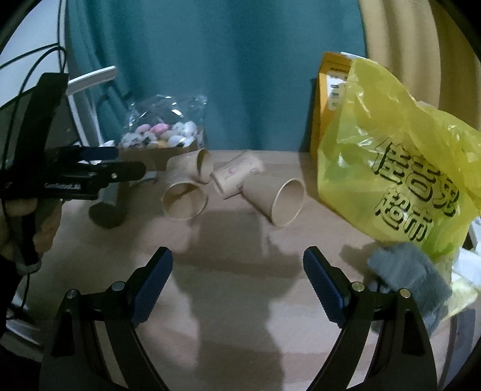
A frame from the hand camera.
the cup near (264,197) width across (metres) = 0.06
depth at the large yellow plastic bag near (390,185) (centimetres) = 20
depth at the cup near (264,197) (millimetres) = 262
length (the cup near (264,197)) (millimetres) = 96
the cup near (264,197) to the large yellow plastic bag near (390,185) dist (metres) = 0.19
